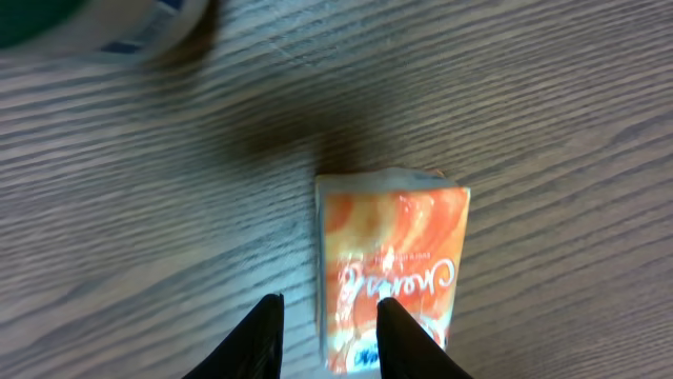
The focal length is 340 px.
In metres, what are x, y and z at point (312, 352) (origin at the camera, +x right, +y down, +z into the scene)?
(-0.010, 0.077, 0.160)

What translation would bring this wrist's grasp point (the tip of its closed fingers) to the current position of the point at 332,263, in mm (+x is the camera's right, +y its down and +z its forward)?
(0, -10, 20)

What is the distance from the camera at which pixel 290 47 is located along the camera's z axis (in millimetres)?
117

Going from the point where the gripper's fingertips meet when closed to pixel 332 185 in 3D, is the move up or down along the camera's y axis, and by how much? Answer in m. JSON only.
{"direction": "up", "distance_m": 0.036}

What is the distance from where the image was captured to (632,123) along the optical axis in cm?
14.4

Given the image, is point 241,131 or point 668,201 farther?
point 668,201

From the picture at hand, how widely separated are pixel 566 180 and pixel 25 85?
20.8 centimetres

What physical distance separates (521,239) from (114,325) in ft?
0.596

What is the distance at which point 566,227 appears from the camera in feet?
0.515

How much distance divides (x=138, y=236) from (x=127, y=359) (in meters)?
0.060

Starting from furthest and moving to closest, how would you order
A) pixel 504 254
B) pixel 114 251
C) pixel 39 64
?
pixel 504 254 → pixel 114 251 → pixel 39 64

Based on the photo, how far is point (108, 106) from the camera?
0.115m

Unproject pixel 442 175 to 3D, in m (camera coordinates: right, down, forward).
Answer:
(0.044, -0.005, 0.140)

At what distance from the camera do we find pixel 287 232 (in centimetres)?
13.9

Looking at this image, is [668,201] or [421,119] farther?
[668,201]

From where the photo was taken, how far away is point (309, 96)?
4.84 inches

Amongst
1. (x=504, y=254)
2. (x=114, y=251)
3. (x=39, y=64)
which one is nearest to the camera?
(x=39, y=64)

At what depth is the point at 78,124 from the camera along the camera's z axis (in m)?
0.116

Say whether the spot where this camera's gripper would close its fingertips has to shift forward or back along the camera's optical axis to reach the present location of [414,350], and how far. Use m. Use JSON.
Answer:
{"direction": "back", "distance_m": 0.031}

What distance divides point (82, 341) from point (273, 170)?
11.0cm

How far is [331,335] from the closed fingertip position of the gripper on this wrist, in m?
0.034

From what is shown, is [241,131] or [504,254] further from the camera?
[504,254]

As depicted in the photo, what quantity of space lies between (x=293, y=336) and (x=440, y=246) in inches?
3.18

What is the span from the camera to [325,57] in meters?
0.119

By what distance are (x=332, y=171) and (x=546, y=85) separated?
0.298 feet

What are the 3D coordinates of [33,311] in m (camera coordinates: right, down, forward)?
(-0.119, 0.049, 0.134)

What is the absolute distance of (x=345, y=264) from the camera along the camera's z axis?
115mm
